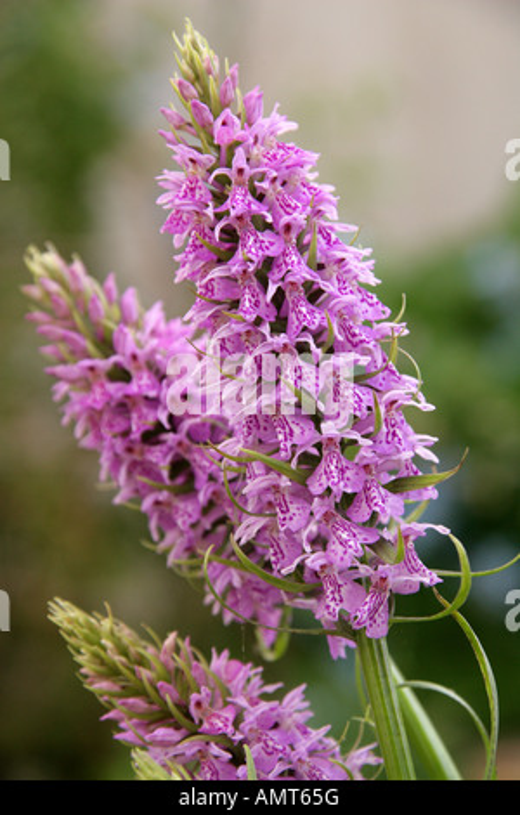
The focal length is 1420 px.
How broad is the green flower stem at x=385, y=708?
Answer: 0.6 centimetres wide.
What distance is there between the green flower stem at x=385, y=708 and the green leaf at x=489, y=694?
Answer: It's about 2.2 centimetres.
